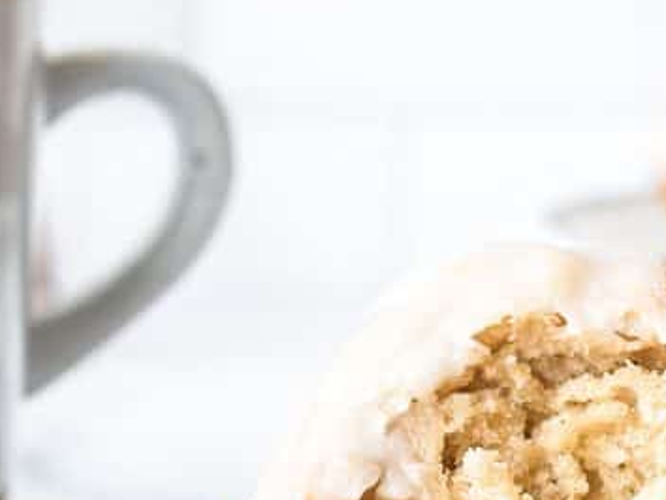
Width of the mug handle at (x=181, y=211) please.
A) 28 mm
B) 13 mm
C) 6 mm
A
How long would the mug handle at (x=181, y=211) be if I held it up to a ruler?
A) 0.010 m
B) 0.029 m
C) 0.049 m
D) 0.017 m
C
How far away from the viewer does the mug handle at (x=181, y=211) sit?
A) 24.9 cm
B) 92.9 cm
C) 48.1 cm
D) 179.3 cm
C
